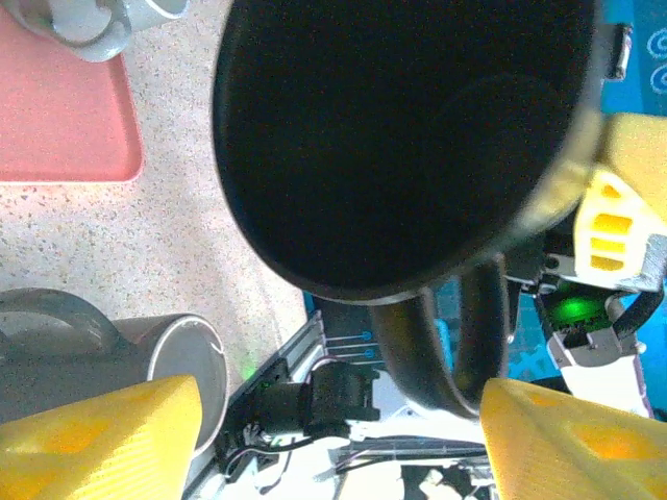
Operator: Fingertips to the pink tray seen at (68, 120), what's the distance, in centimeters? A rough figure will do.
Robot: Around 31cm
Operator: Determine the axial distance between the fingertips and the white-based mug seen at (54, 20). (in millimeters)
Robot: Around 221mm
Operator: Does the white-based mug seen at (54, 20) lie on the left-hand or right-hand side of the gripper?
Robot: Left
